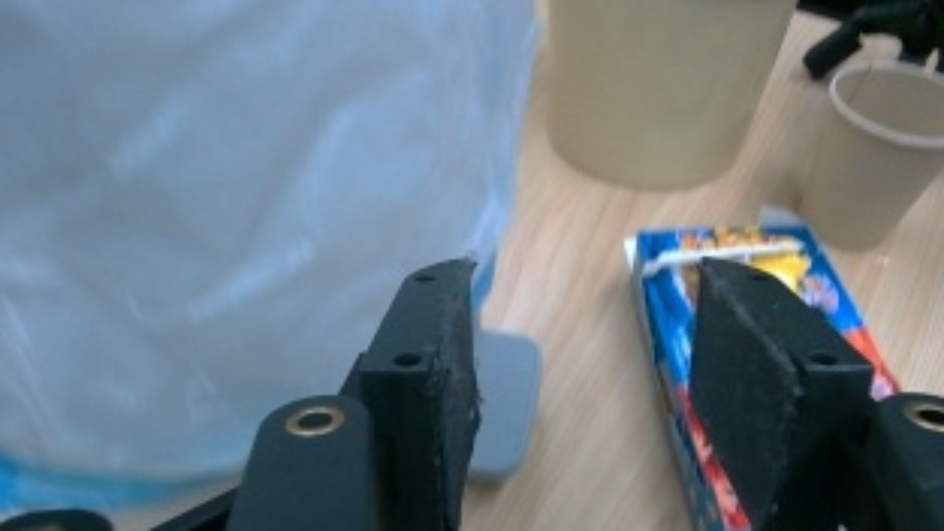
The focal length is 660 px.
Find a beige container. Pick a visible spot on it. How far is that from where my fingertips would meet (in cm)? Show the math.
Where the fingertips would meet: pixel (598, 343), depth ~ 11.2 cm
Beige container: pixel (662, 70), depth ~ 34.3 cm
Forward = object depth - fingertip depth = 34.3 - 11.2 = 23.1 cm
Right of the fingertips ~ 5.4 cm
Down from the fingertips ~ -13.9 cm
Distance = sqrt(forward**2 + right**2 + down**2) = sqrt(23.1**2 + 5.4**2 + (-13.9)**2) = 27.5 cm
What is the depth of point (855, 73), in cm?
35.8
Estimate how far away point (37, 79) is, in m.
0.080
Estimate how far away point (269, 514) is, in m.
0.062
